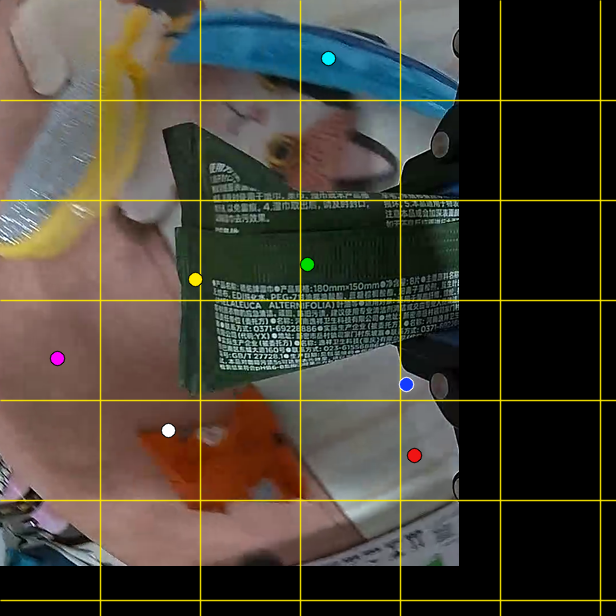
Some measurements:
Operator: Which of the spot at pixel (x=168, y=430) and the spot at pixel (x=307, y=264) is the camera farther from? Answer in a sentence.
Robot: Ranking the spot at pixel (x=168, y=430) and the spot at pixel (x=307, y=264) by depth, the farther comes out as the spot at pixel (x=168, y=430).
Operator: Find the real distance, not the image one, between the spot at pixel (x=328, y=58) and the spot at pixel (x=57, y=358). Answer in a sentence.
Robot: Taking depth into account, the spot at pixel (x=328, y=58) and the spot at pixel (x=57, y=358) are 24.0 cm apart.
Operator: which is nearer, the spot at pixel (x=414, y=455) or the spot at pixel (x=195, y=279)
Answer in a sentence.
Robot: In the depth comparison of the spot at pixel (x=414, y=455) and the spot at pixel (x=195, y=279), the closer one is the spot at pixel (x=195, y=279).
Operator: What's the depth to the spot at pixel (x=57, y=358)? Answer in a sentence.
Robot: In this image, the depth of the spot at pixel (x=57, y=358) is roughly 21.2 cm.
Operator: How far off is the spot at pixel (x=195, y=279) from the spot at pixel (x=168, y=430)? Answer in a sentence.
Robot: The Euclidean distance from the spot at pixel (x=168, y=430) to the spot at pixel (x=195, y=279) measures 17.3 cm.
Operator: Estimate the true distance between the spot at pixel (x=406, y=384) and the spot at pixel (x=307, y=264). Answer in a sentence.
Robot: The direct distance between the spot at pixel (x=406, y=384) and the spot at pixel (x=307, y=264) works out to 17.9 cm.
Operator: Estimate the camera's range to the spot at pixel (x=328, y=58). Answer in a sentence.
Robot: In camera coordinates, the spot at pixel (x=328, y=58) has a depth of 14.7 cm.
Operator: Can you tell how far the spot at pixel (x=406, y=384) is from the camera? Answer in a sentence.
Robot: In this image, the depth of the spot at pixel (x=406, y=384) is roughly 20.4 cm.
